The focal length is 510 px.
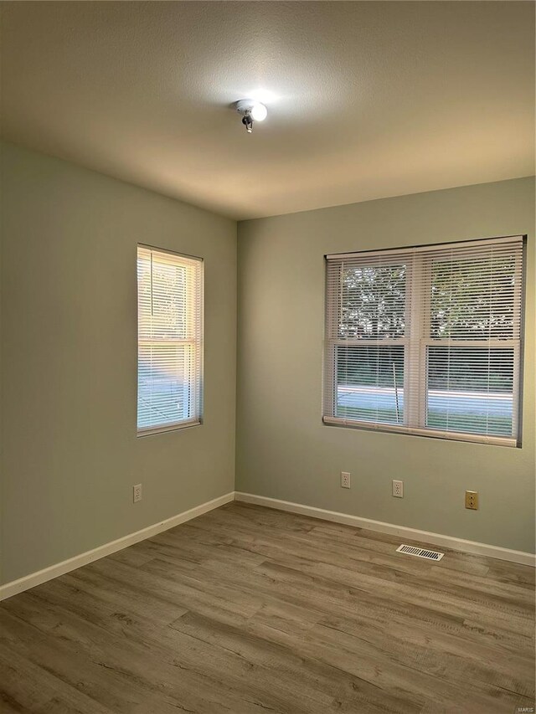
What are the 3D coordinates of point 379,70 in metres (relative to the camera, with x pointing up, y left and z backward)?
(1.14, -0.45, -2.04)

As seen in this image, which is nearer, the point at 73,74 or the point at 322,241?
the point at 73,74

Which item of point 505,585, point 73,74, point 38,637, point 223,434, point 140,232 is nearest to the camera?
point 73,74

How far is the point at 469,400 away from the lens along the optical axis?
3.57 meters

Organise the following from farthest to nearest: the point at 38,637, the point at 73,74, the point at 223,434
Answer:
the point at 223,434
the point at 38,637
the point at 73,74

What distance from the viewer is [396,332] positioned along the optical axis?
3.86 meters

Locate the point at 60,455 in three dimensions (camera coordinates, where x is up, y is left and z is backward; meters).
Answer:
(-0.60, 1.26, -3.11)

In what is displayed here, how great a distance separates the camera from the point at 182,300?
410 cm

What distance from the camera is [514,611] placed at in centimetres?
275

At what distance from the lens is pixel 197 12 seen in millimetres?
1693

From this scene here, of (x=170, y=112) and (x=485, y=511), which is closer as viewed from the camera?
(x=170, y=112)

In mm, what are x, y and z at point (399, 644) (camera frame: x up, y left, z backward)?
(-1369, -627, -2430)

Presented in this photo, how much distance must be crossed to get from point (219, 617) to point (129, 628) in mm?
451

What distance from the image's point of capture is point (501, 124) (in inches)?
99.6

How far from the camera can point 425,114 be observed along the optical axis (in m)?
2.43

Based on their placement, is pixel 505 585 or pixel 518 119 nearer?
pixel 518 119

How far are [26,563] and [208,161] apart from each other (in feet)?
8.47

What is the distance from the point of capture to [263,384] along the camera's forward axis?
4512 millimetres

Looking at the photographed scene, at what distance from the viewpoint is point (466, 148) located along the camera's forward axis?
112 inches

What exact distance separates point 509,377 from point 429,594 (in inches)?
59.0

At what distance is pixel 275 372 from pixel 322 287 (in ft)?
2.75

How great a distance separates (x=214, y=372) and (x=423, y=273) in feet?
6.18

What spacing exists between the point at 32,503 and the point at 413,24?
2.98 meters
